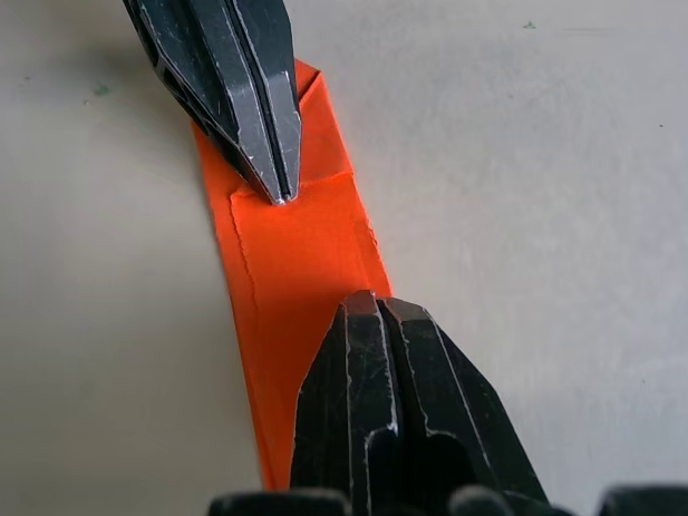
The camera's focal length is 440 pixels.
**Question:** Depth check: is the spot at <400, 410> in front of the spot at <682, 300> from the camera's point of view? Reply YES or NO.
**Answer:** YES

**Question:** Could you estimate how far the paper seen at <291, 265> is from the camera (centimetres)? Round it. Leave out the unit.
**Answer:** 11

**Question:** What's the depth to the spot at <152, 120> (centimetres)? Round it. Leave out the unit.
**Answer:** 12

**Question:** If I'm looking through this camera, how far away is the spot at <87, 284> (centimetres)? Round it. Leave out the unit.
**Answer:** 10

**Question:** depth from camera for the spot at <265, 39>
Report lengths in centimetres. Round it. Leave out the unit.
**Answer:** 10

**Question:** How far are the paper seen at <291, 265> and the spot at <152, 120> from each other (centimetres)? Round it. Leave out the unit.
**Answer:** 6

